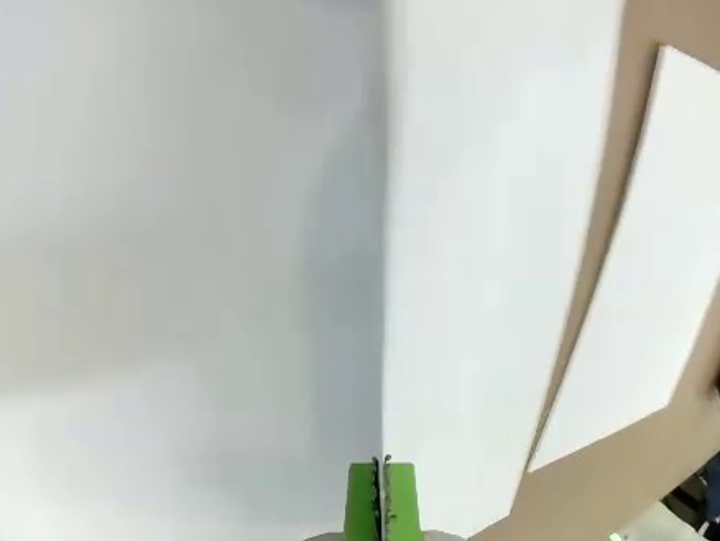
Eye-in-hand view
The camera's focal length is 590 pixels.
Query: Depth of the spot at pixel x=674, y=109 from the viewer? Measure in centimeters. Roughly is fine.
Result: I'd estimate 31 cm.
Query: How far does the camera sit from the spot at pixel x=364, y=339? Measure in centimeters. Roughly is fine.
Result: Roughly 24 cm from the viewpoint.
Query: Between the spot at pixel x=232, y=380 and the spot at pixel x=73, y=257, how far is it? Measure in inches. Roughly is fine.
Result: roughly 3 in
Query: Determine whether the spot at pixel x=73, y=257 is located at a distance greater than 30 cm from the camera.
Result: No.
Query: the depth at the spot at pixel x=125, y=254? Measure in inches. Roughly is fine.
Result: Depth: 7 in.
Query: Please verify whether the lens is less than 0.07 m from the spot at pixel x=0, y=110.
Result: No.
